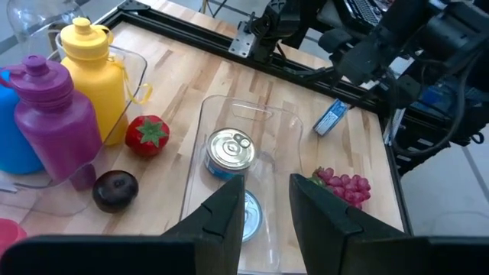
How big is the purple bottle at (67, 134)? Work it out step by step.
Physical size ~ 15.8 cm
Edges: (21, 64), (95, 177)
Apparent size = sqrt((95 - 21)**2 + (177 - 64)**2) = 135 px
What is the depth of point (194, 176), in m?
0.419
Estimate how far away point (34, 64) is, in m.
0.224
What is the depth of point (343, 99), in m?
0.679
